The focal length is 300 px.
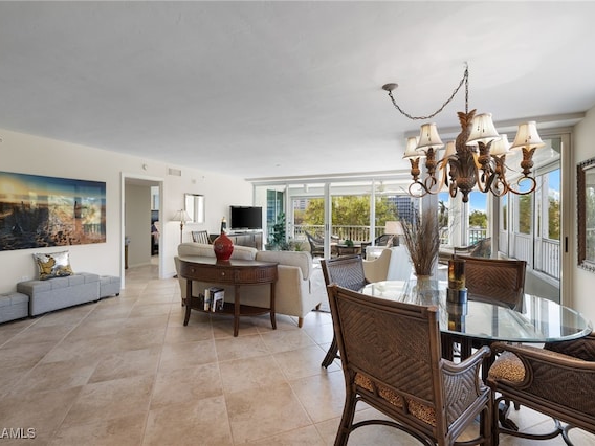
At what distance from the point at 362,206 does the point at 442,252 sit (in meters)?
3.12

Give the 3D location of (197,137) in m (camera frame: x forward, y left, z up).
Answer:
(4.31, 1.42, 1.21)

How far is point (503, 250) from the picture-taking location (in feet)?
13.5

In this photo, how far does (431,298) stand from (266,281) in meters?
1.79

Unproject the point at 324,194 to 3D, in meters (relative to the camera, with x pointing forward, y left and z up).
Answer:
(8.57, -0.75, 0.81)

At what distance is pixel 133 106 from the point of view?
308 cm

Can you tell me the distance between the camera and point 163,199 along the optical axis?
631 cm

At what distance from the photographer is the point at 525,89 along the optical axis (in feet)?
8.68

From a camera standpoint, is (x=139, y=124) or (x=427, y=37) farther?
(x=139, y=124)

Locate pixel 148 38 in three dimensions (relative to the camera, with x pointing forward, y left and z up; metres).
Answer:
(1.90, 0.93, 1.15)

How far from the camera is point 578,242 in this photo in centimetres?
326

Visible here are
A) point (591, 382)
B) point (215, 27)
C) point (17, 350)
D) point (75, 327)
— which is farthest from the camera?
point (75, 327)

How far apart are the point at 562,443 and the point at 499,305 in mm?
814

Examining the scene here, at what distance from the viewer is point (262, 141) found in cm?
457

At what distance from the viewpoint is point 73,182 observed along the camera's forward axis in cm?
460

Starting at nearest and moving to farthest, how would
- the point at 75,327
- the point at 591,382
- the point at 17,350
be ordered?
the point at 591,382
the point at 17,350
the point at 75,327

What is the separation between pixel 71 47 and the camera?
2.01 m

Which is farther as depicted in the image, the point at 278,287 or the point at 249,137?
the point at 249,137

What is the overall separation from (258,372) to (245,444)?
2.71 feet

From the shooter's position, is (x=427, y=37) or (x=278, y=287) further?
(x=278, y=287)

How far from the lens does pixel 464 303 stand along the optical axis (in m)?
2.05

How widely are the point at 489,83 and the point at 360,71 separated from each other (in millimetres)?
1121

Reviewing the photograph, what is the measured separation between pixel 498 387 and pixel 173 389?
2.15 meters
